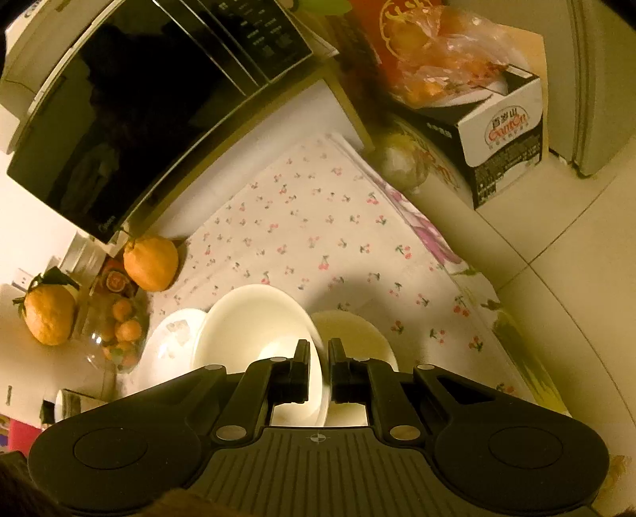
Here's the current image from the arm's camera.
1. what's the real distance the spot at (238, 409) to the spot at (111, 220)
442 millimetres
2. how far away is the spot at (111, 220) from the camera in this shot
371 millimetres
3. Has the spot at (362, 279) got more than 100 millimetres of space between it and the camera?
yes
